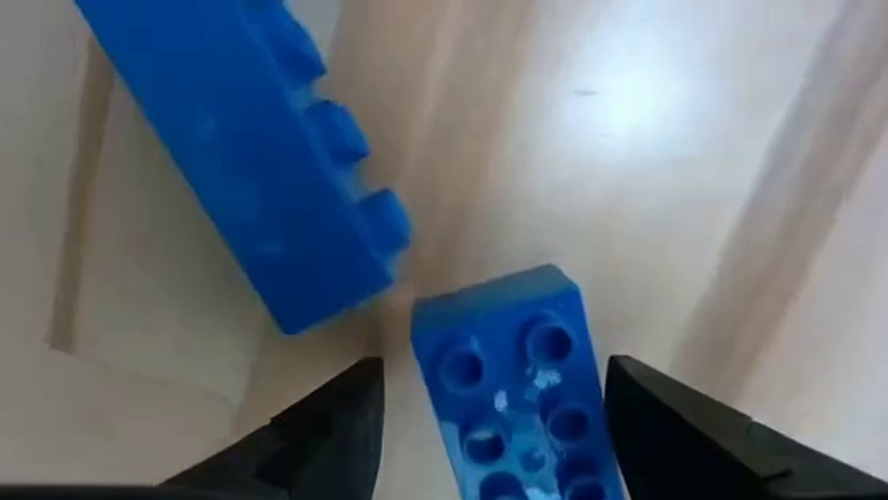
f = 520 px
[request] pointing at the blue block at pixel (x=524, y=420): required horizontal and vertical move
In centimetres, please. Tell me briefly.
[reply] Move the gripper 0.5 cm right and 0.3 cm down.
[request] what depth is the blue block at pixel (x=524, y=420) at
In centimetres, please. Tell me briefly.
[reply] Roughly 10.1 cm.
